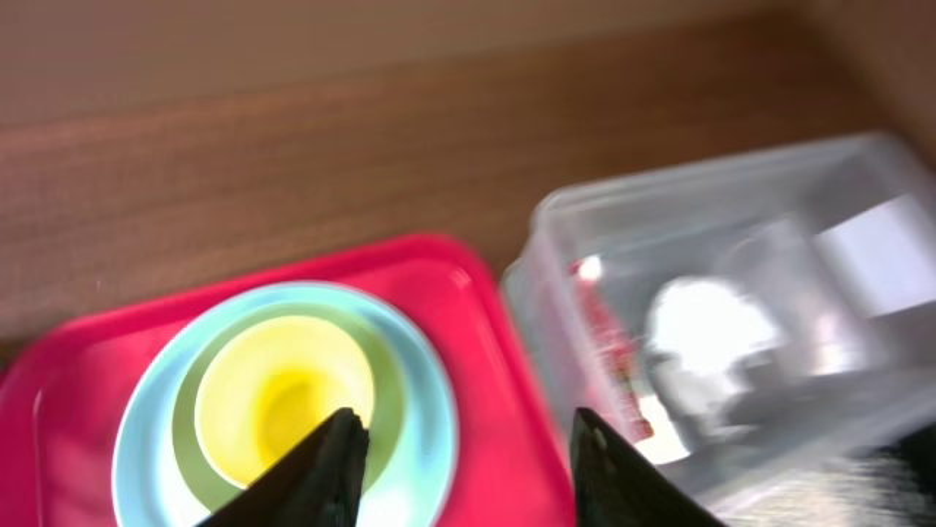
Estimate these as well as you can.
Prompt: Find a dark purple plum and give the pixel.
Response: This photo doesn't show any dark purple plum.

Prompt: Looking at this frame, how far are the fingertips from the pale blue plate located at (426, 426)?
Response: about 21.4 cm

